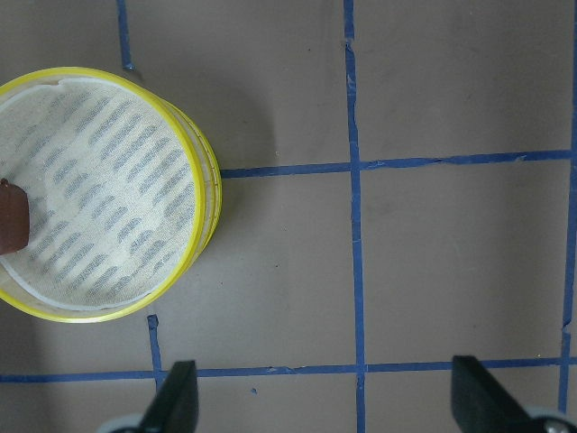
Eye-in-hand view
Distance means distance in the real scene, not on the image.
**Question:** How far does the point at x=35, y=173 sit from the point at x=491, y=418? Roughly is fine.
**Answer:** The point at x=491, y=418 and the point at x=35, y=173 are 41 centimeters apart.

**Question:** How far does the point at x=28, y=186 sit from the point at x=76, y=57? Roughly is fine.
**Answer:** The point at x=76, y=57 and the point at x=28, y=186 are 16 centimeters apart.

**Question:** How far does the point at x=240, y=351 sit from the point at x=100, y=162? Roughly is fine.
**Answer:** The point at x=100, y=162 and the point at x=240, y=351 are 27 centimeters apart.

**Question:** From the camera, how far is the point at x=35, y=173? Roughly is fine.
**Answer:** The point at x=35, y=173 has a depth from the camera of 39 centimeters.

**Question:** The point at x=76, y=57 is how far from the camera? Roughly is fine.
**Answer:** The picture puts the point at x=76, y=57 at a depth of 46 centimeters.

**Question:** Tell me the distance from the viewpoint to the point at x=240, y=351. Roughly is fine.
**Answer:** Seen from the camera, the point at x=240, y=351 lies at a depth of 50 centimeters.

**Question:** Need the farther of the point at x=461, y=311 and the point at x=491, y=418 from the camera.
**Answer:** Checking the point at x=461, y=311 against the point at x=491, y=418, the farther from the camera turns out to be the point at x=461, y=311.

